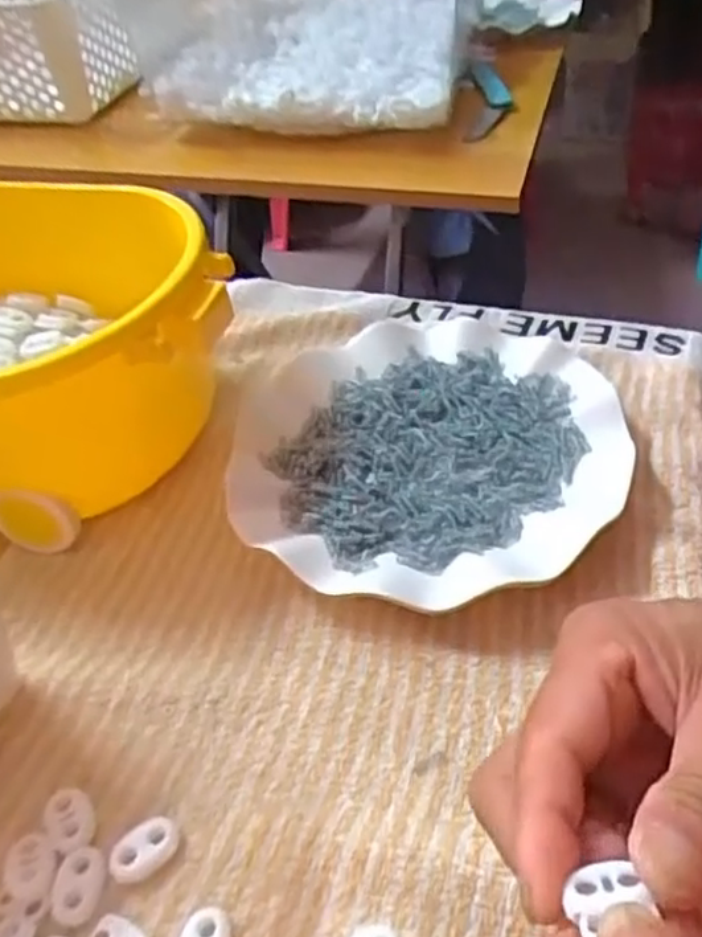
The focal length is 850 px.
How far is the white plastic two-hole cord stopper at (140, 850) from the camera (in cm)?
28.0
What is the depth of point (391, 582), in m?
0.40
